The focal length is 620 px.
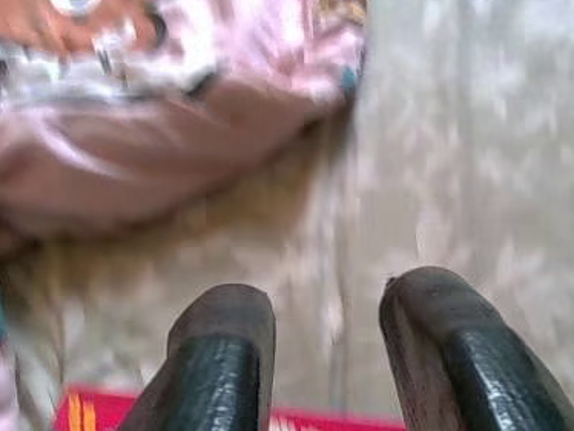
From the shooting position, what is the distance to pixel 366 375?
0.306m

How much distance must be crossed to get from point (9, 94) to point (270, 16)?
188 millimetres

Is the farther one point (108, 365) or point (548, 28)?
point (548, 28)

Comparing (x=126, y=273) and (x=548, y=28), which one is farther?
(x=548, y=28)

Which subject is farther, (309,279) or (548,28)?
(548,28)

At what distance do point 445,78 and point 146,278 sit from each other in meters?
0.246

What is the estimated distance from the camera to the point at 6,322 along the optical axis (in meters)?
0.346

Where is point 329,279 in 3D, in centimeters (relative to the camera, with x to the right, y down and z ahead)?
(2.4, 3.6, 34.3)

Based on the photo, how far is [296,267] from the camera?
0.350m

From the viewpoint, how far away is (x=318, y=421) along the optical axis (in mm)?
288

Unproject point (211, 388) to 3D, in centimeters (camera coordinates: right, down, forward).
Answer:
(-0.8, 1.8, 6.3)

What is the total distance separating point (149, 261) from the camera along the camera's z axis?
362 millimetres

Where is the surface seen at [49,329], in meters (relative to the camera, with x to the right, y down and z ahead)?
(-0.130, 0.063, 0.340)

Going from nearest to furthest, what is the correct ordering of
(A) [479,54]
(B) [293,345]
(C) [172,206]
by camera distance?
(B) [293,345], (C) [172,206], (A) [479,54]

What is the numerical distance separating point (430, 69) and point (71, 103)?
9.54 inches

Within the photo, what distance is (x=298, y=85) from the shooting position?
37.7 cm

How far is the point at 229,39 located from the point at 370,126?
12.0cm

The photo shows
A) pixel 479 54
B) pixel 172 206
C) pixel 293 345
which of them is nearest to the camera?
pixel 293 345

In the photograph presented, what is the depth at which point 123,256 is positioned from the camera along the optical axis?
14.39 inches

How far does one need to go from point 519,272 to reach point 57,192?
0.855ft

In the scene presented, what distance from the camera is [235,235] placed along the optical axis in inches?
14.47

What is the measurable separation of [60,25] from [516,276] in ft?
1.239

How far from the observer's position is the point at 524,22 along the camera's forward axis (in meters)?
0.463
